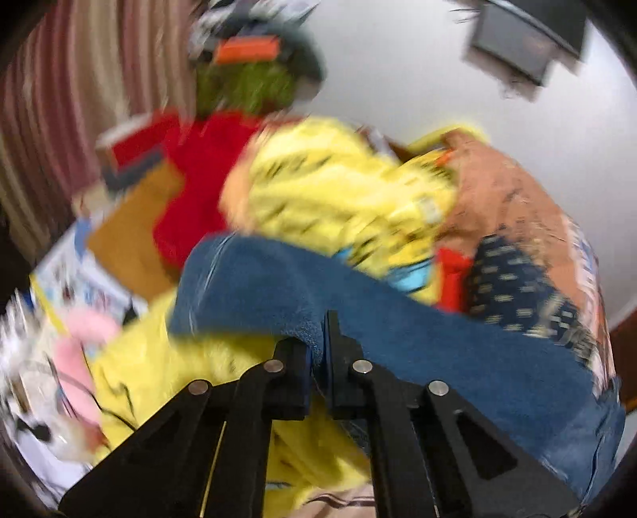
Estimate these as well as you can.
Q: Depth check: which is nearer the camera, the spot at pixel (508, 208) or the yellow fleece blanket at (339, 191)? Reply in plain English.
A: Pretty sure it's the yellow fleece blanket at (339, 191).
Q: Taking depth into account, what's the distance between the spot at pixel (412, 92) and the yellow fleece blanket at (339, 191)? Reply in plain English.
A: They're about 45.1 in apart.
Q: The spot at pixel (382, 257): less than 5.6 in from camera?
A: no
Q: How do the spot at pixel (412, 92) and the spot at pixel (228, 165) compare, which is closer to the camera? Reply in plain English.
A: The spot at pixel (228, 165) is nearer.
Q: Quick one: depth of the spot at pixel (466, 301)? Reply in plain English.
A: Approximately 9.2 in.
